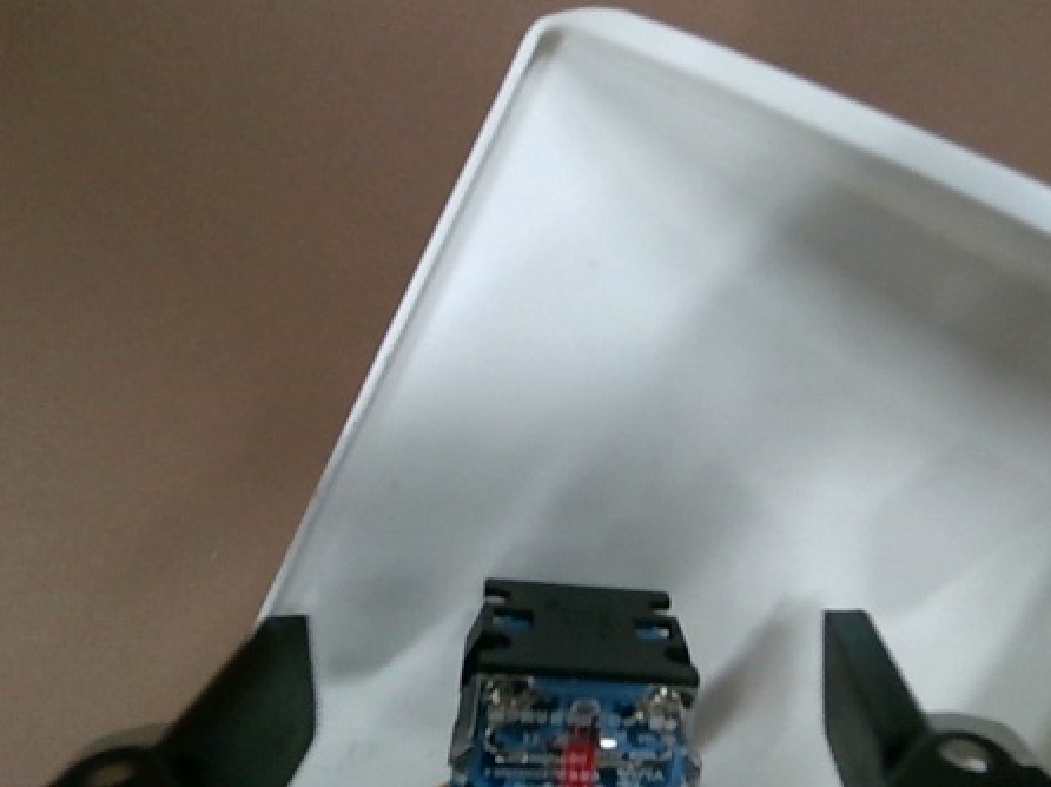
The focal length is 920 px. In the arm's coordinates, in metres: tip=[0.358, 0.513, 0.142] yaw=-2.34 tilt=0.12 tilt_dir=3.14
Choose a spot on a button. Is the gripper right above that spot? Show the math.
Button: at (576, 715)
Going straight down, the gripper lands at: (570, 634)
Offset right in the image ≈ 0.001 m
Offset up in the image ≈ 0.001 m
Image right, in the arm's axes = (cos(yaw), sin(yaw)) = (cos(-2.34), sin(-2.34)) = (-0.696, -0.718)
Image up, in the arm's axes = (-sin(yaw), cos(yaw)) = (0.718, -0.696)
Move = offset right * image right + offset up * image up = 0.001 * (-0.696, -0.718) + 0.001 * (0.718, -0.696) = (0.000, -0.001) m
Target = tip + move = (0.358, 0.513) + (0.000, -0.001) = (0.358, 0.512) m
Length of the move = sqrt(0.000^2 + (-0.001)^2) = 0.001 m
Lined up (within 0.02 m)? 0.001 < 0.02, so yes
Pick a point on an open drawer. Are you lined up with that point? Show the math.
Open drawer: at (814, 418)
Going straight down, the gripper lands at: (570, 634)
Offset right in the image ≈ 0.045 m
Offset up in the image ≈ 0.038 m
Image right, in the arm's axes = (cos(yaw), sin(yaw)) = (cos(-2.34), sin(-2.34)) = (-0.696, -0.718)
Image up, in the arm's axes = (-sin(yaw), cos(yaw)) = (0.718, -0.696)
Move = offset right * image right + offset up * image up = 0.045 * (-0.696, -0.718) + 0.038 * (0.718, -0.696) = (-0.004, -0.059) m
Target = tip + move = (0.358, 0.513) + (-0.004, -0.059) = (0.354, 0.454) m
Length of the move = sqrt((-0.004)^2 + (-0.059)^2) = 0.059 m
Lined up (within 0.02 m)? 0.059 >= 0.02, so no
